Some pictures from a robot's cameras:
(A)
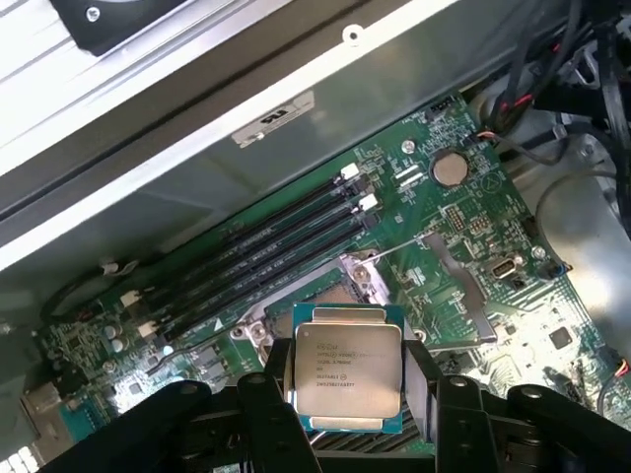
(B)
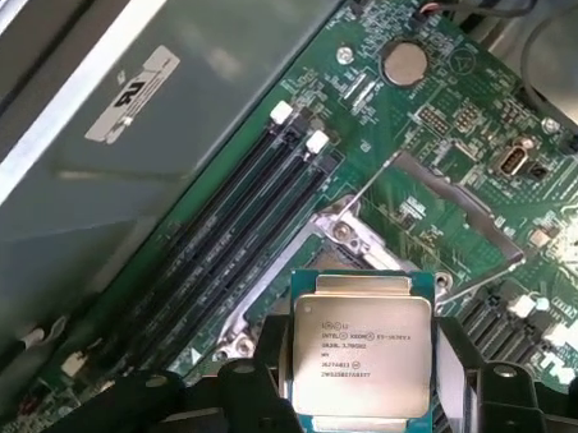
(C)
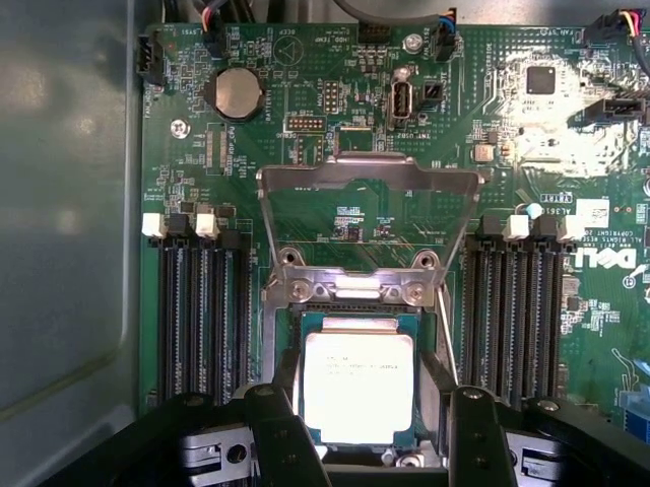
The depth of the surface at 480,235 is 145 millimetres.
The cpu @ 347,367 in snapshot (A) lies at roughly 137 millimetres from the camera.
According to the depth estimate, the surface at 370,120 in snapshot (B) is 231 millimetres from the camera.
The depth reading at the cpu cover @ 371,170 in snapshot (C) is 101 millimetres.
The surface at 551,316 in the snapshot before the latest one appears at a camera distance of 213 millimetres.
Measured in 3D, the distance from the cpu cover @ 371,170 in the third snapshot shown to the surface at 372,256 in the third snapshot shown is 66 millimetres.
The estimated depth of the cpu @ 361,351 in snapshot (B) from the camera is 140 millimetres.
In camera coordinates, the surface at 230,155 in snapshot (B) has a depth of 238 millimetres.
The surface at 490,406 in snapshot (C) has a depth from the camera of 98 millimetres.
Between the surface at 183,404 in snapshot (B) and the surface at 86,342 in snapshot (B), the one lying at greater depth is the surface at 86,342 in snapshot (B).
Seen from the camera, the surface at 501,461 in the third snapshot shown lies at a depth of 74 millimetres.
